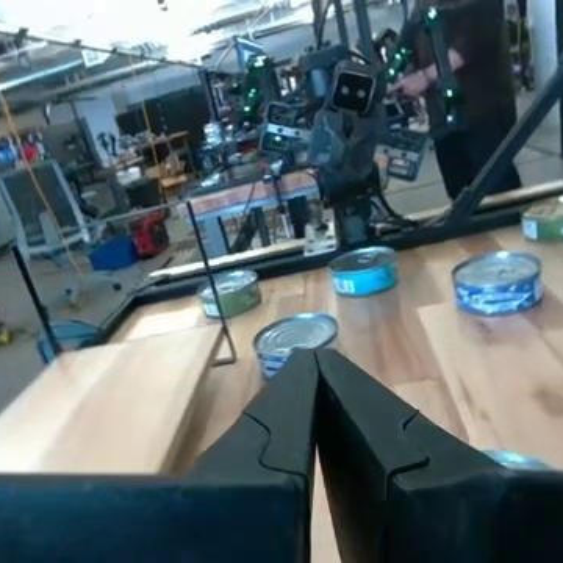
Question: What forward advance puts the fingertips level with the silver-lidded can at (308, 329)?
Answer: approx. 374 millimetres

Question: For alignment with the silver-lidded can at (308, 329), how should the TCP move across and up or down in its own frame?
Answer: right by 26 millimetres / down by 161 millimetres

